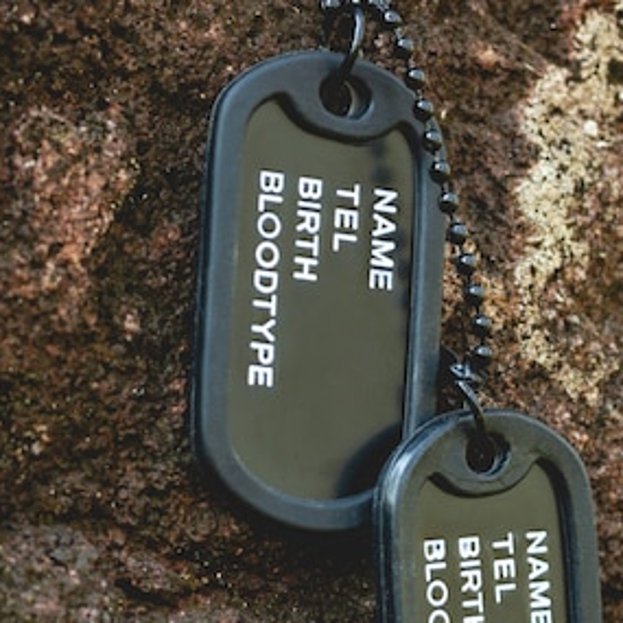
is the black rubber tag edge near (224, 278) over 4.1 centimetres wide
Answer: No
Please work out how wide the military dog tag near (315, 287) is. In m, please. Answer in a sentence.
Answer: A grasp on the military dog tag near (315, 287) requires a jaw opening of about 0.026 metres.
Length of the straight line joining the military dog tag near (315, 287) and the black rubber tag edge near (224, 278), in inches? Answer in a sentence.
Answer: The real-world distance between the military dog tag near (315, 287) and the black rubber tag edge near (224, 278) is approximately 0.4 inches.
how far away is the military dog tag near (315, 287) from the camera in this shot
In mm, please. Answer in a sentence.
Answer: Looking through the camera, the military dog tag near (315, 287) is about 261 millimetres away.
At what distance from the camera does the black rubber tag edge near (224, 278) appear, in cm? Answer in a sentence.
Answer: Relative to the camera, the black rubber tag edge near (224, 278) sits at a depth of 25.4 centimetres.
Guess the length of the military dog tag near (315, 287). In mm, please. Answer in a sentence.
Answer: From one end to the other, the military dog tag near (315, 287) is roughly 52 millimetres.
